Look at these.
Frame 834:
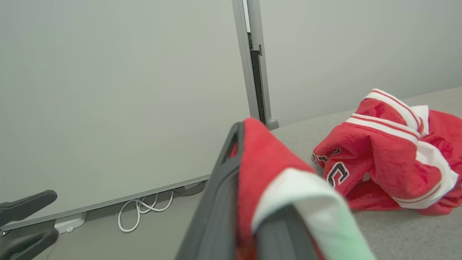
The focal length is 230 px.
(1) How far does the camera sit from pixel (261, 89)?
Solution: 0.757 m.
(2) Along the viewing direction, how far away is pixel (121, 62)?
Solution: 0.650 m.
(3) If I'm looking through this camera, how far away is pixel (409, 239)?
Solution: 0.219 m.
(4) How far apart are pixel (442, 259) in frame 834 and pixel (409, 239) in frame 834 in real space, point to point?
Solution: 0.031 m.
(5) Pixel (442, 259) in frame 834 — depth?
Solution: 0.194 m.
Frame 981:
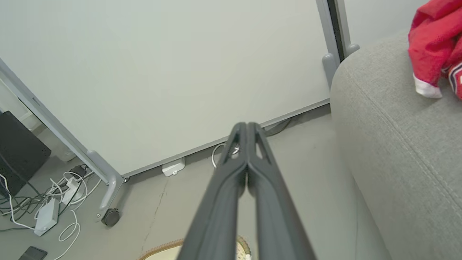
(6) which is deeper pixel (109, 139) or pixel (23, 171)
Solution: Pixel (23, 171).
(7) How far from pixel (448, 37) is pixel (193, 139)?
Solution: 0.803 m.
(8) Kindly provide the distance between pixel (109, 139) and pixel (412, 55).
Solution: 0.962 m.
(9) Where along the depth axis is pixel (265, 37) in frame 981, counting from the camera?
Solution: 0.669 m.
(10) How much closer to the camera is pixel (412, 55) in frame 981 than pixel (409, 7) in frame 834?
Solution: 0.461 m.
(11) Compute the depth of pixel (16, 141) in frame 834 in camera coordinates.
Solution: 0.702 m.
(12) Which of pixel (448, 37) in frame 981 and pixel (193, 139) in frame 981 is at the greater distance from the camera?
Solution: Pixel (193, 139) in frame 981.
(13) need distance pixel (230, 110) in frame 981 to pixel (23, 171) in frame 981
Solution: 1.946 m.
